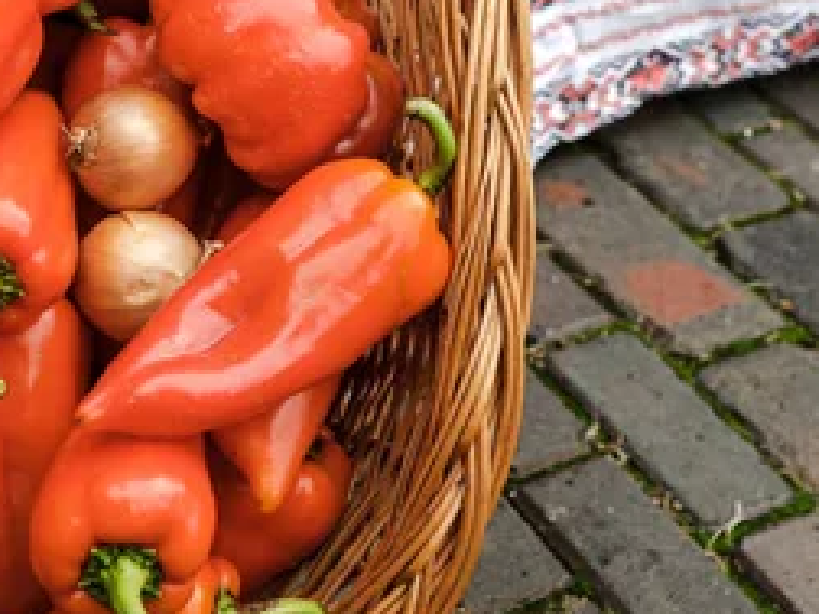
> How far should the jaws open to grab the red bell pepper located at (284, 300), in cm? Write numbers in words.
Five centimetres
